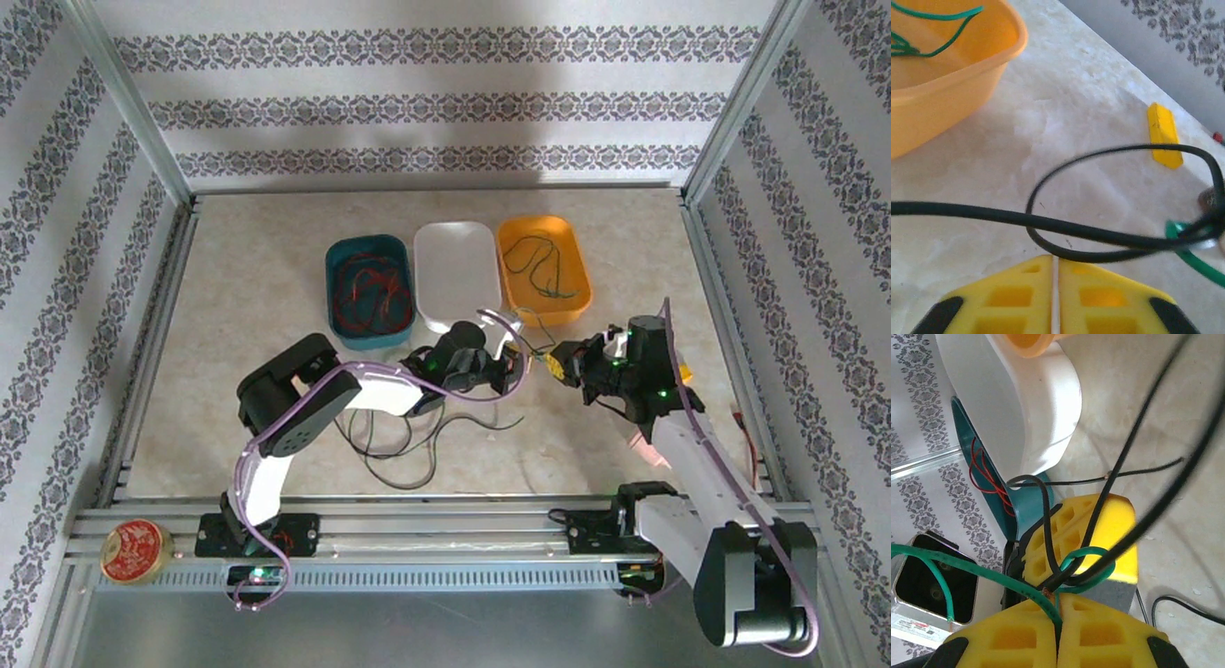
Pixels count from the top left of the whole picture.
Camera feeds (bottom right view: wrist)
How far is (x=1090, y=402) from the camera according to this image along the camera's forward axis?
0.782 ft

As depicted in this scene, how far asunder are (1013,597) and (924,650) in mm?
756

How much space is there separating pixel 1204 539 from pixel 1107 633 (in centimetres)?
14.6

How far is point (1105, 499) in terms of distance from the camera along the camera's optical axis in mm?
127

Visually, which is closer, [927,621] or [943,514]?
[927,621]

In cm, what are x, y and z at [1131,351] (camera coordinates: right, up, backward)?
(4.8, 9.9, -18.1)

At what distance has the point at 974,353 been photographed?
373 millimetres

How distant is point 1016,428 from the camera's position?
0.364 metres

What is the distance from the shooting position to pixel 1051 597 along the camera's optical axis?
85 mm

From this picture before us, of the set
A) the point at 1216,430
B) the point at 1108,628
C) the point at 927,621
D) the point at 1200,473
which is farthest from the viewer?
the point at 1200,473

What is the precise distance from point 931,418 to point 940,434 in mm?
85

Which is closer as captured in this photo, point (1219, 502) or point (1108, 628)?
point (1108, 628)

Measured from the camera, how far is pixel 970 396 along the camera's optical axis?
1.209ft

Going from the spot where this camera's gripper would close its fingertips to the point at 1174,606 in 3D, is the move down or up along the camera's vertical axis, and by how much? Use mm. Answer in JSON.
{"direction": "down", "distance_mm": 60}

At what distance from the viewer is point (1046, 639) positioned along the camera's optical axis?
0.062 metres

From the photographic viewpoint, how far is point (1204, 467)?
0.548 ft

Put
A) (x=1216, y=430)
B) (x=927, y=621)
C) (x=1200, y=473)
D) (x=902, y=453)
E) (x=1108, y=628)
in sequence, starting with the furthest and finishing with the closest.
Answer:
(x=902, y=453) → (x=1200, y=473) → (x=1216, y=430) → (x=927, y=621) → (x=1108, y=628)

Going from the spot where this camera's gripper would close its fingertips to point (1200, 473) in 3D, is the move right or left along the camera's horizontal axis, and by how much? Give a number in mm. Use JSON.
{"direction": "right", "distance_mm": 90}

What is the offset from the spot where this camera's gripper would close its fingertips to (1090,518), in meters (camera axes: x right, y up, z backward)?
(0.016, 0.028, -0.036)

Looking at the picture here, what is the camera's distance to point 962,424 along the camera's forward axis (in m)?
0.483

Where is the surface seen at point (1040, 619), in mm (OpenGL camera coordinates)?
(-5, -31, -71)

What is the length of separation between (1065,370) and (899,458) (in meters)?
0.791

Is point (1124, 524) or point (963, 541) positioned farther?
point (963, 541)

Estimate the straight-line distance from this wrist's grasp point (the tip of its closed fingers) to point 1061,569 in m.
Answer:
0.024

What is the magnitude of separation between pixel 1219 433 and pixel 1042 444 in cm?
13.5

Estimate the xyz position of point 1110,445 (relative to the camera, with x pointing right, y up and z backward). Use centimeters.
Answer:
(4.5, 4.8, -23.7)

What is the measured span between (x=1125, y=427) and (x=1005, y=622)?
180 millimetres
